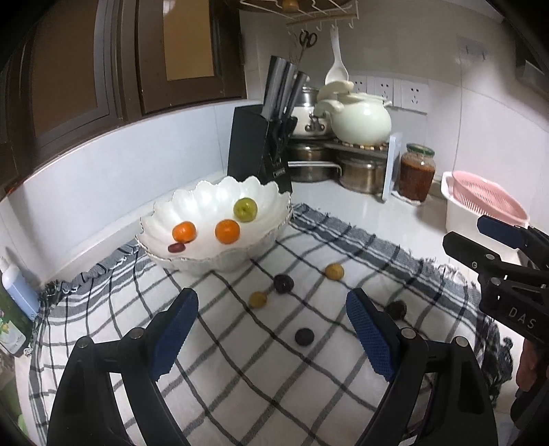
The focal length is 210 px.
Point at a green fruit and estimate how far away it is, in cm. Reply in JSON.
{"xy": [245, 209], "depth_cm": 40.3}
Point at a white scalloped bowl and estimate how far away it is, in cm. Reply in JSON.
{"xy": [192, 264], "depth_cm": 25.7}
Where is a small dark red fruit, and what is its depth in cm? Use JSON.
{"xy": [175, 248], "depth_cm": 35.2}
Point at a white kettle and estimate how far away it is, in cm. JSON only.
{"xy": [360, 120], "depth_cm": 39.6}
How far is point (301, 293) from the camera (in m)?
0.28
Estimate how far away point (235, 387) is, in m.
0.18
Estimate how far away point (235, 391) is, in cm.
17.3
